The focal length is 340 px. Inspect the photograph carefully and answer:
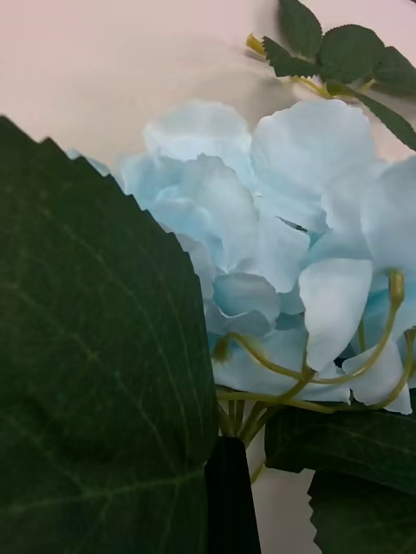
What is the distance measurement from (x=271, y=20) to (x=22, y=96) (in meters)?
0.134

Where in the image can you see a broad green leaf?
(94, 363)

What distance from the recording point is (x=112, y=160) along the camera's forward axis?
0.431 ft

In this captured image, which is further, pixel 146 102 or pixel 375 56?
pixel 375 56

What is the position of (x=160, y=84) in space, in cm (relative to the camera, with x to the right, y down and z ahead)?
(-2.0, -8.4, 14.6)

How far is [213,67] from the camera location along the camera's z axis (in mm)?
158

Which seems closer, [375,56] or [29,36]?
[29,36]

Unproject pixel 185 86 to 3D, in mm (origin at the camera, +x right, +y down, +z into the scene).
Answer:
(-9, -85, 150)

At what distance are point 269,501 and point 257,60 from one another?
0.197 metres

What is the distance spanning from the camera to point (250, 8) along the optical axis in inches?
6.86

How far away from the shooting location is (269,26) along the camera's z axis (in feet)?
0.576

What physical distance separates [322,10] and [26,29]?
160 mm

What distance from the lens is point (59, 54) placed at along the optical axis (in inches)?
5.23

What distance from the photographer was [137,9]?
150 millimetres

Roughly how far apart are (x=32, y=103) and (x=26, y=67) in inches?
0.59

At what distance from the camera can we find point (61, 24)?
0.446 ft

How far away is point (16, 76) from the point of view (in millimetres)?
125
